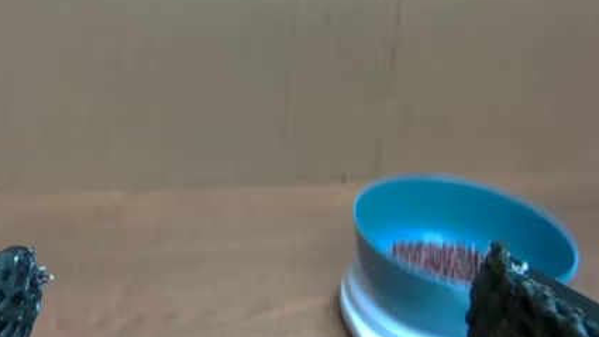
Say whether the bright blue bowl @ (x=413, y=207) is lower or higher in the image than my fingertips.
higher
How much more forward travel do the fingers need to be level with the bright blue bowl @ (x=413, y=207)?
29.6 cm
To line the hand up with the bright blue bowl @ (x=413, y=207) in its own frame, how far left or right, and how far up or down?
14.8 cm to the right, 21.4 cm down
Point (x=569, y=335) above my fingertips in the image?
no
